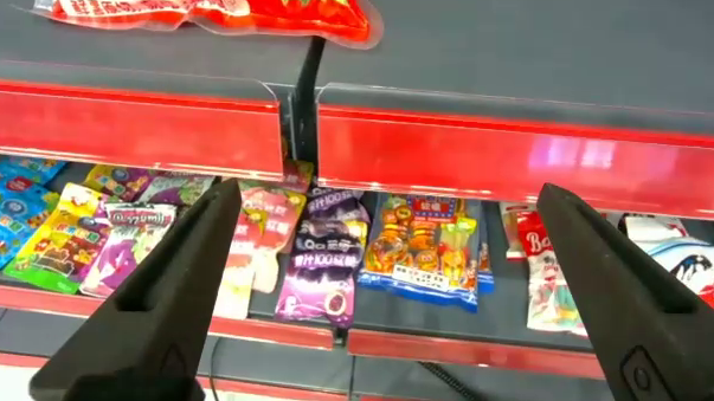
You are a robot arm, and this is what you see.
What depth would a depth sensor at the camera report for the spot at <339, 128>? 18.9 cm.
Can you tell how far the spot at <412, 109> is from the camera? 18.7 cm.
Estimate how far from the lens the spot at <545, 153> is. 18.6 cm.
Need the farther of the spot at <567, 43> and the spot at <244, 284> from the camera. The spot at <244, 284>.
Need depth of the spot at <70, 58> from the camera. 19.9 cm.
